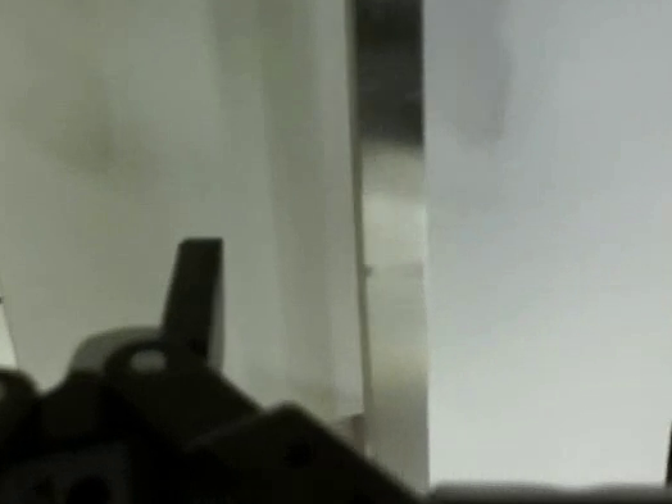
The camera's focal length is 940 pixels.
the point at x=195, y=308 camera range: 13.3 centimetres
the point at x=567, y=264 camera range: 22.2 centimetres
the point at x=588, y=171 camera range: 21.2 centimetres
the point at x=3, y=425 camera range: 10.3 centimetres
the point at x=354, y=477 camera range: 9.2 centimetres
